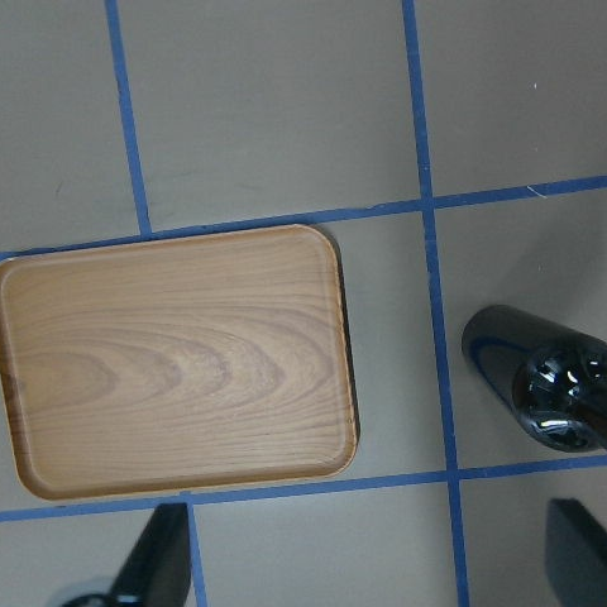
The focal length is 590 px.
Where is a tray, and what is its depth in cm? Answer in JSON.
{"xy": [181, 363], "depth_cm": 52.2}
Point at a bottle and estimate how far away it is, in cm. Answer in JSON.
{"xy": [565, 386], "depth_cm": 32.8}
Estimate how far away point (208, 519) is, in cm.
54.1
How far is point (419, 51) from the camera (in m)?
0.482
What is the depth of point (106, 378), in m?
0.527
